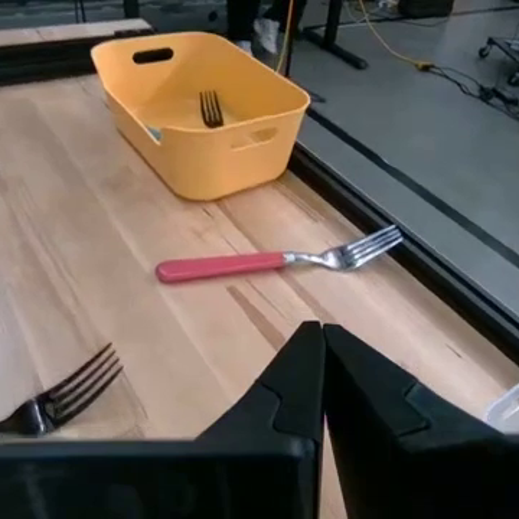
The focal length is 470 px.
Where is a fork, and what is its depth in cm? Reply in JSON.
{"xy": [349, 257], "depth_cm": 37.5}
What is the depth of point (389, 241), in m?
0.38
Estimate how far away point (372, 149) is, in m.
2.35
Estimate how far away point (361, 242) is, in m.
0.38
